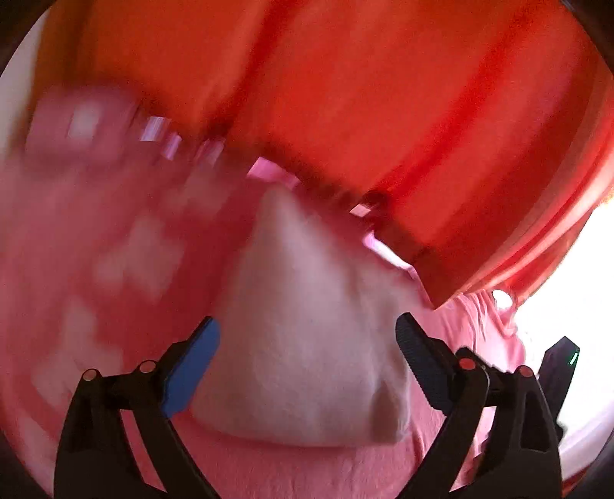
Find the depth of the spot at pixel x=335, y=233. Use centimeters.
45.1 centimeters
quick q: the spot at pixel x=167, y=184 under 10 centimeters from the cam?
no
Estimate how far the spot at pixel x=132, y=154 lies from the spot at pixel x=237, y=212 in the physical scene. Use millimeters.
225 millimeters
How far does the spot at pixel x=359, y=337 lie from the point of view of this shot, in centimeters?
30.8 centimeters
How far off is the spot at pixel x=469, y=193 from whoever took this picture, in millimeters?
366 millimeters
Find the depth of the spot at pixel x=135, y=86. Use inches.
9.0 inches
